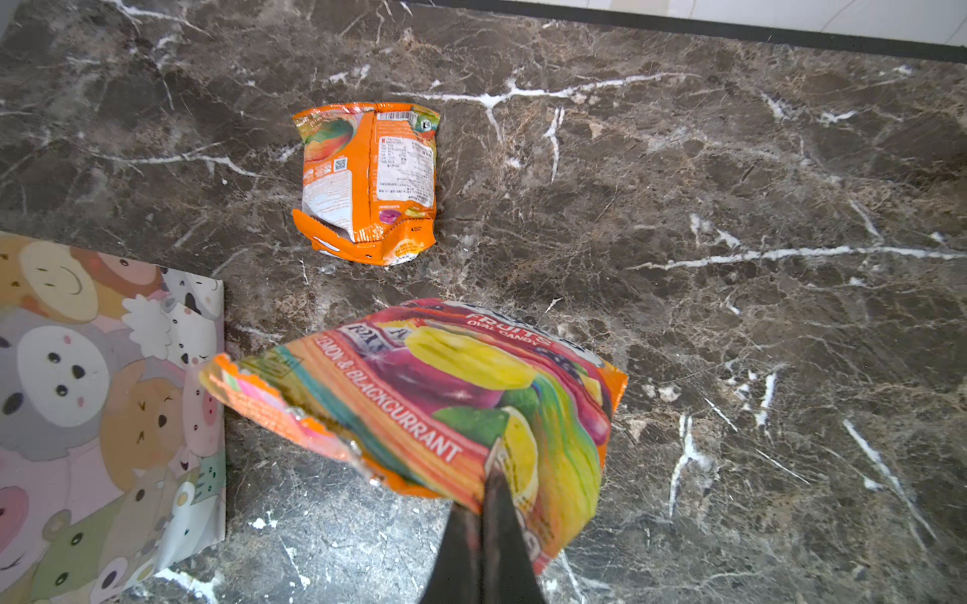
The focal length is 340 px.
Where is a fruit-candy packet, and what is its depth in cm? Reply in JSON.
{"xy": [367, 212], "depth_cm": 26.8}
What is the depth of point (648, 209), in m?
0.29
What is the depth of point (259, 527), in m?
0.28
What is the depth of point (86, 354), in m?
0.19
